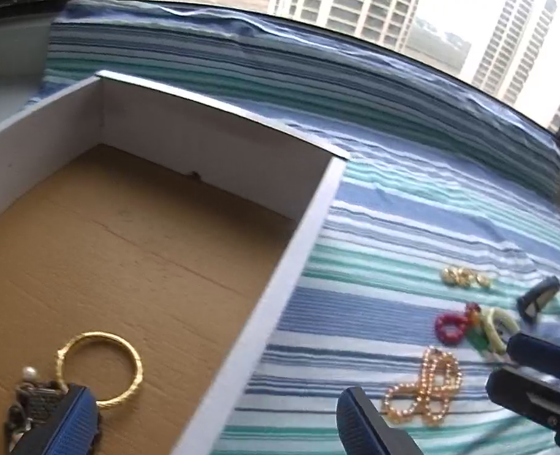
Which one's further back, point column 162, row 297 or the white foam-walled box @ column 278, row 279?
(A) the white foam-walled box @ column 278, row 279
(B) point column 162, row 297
B
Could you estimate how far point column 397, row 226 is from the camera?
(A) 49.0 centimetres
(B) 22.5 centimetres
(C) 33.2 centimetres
A
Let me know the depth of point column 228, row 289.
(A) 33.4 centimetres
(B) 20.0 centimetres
A
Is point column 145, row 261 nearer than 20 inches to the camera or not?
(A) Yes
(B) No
A
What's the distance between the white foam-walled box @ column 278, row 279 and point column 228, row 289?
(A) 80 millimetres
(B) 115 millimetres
B
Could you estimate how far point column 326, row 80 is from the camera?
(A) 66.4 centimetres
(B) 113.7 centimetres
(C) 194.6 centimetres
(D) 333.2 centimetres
A
